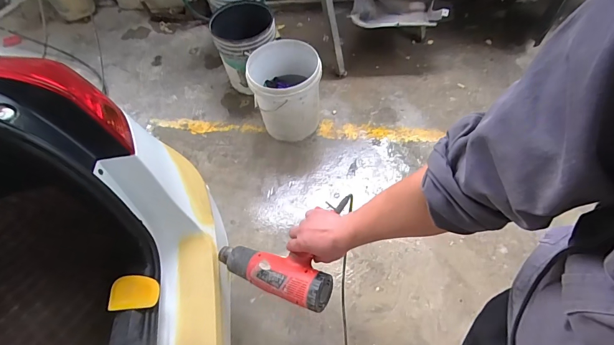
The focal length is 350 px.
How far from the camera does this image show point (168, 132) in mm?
1800

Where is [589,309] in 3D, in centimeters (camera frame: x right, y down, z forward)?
(20.8, 10.1, 25.5)

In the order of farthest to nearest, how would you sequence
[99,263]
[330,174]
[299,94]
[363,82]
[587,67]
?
[363,82] > [330,174] > [299,94] > [99,263] > [587,67]

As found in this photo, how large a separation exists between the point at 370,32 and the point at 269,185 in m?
0.983

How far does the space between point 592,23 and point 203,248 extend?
2.456 ft

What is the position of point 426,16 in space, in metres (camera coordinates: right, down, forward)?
(0.629, -0.818, 1.822)

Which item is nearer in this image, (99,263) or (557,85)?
(557,85)

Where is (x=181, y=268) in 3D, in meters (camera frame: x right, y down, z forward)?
(-0.266, 0.204, 0.738)

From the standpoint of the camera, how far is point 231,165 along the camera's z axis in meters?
1.716

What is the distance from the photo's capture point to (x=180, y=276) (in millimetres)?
728

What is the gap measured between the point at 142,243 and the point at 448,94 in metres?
1.652

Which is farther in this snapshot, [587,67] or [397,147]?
[397,147]

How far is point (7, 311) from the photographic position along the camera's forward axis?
2.739 ft

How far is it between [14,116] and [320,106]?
1418mm

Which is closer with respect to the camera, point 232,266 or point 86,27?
point 232,266

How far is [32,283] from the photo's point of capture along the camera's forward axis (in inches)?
34.13

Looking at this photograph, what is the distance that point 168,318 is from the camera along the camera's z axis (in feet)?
2.225

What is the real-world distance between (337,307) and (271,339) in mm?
262

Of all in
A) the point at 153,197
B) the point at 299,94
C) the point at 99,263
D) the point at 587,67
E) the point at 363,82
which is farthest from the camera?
the point at 363,82

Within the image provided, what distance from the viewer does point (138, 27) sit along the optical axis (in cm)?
235.6

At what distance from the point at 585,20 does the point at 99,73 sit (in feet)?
8.100

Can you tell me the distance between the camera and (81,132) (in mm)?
618

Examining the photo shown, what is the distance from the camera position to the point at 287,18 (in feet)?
7.649
